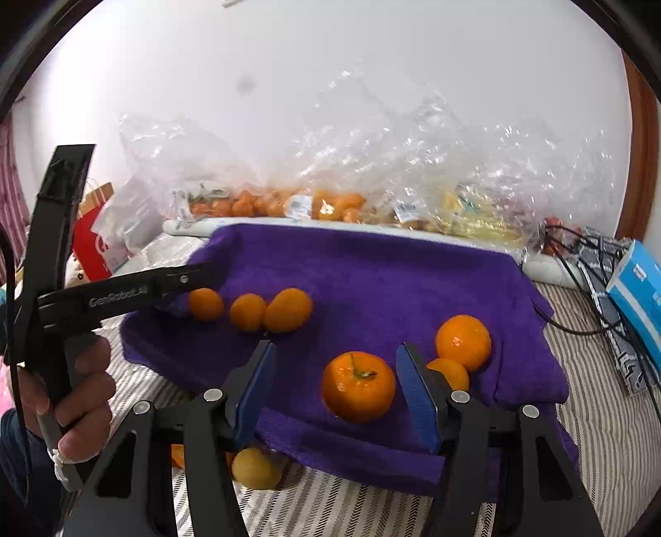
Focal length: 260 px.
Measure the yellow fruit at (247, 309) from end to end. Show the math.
Real size ≈ 3.2 cm
Edge pixels: (242, 330), (252, 293)
Size in the image = √((252 − 242)² + (330 − 293)²) = 38 px
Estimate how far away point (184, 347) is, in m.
0.195
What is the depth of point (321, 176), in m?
0.367
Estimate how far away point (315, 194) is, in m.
0.363
